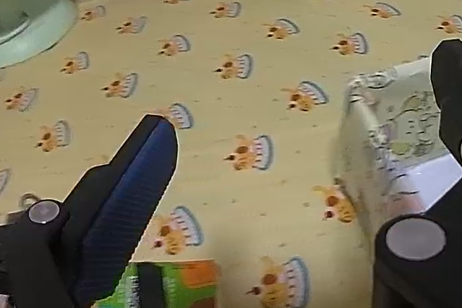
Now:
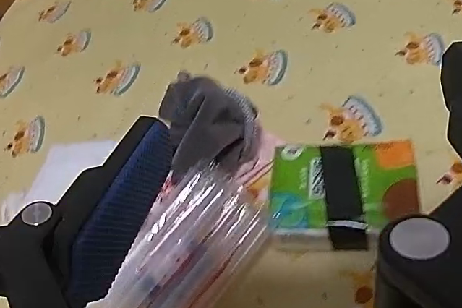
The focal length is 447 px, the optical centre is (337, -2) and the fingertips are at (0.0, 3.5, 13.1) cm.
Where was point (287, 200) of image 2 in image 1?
out of view
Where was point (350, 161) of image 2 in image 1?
[159, 279]
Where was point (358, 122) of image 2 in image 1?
[182, 233]
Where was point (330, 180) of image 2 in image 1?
[143, 296]
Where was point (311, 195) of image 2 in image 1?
out of view
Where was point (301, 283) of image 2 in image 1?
out of view
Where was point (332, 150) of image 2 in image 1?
[147, 268]
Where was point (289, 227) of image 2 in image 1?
out of view
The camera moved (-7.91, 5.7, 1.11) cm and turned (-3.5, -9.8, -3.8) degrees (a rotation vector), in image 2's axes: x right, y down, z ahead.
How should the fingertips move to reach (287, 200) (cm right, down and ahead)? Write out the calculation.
Same point in image 1: out of view, so can't triangulate
Depth ~ 19.3 cm
Right of the camera ~ -2.3 cm
Down from the camera ~ 9.5 cm
Offset = (right, down, depth) - fingertips = (-2.3, 9.5, 19.3) - (0.0, 3.5, 13.1) = (-2.3, 6.0, 6.2) cm
Would closing now pinch that exact spot? no
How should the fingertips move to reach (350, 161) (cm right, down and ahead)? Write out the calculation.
Same point in image 1: (159, 279)
Lens distortion: too large to triangulate
Depth ~ 21.0 cm
Right of the camera ~ 0.6 cm
Down from the camera ~ 8.0 cm
Offset = (right, down, depth) - fingertips = (0.6, 8.0, 21.0) - (0.0, 3.5, 13.1) = (0.6, 4.5, 7.9) cm
Would closing now pinch that exact spot? no
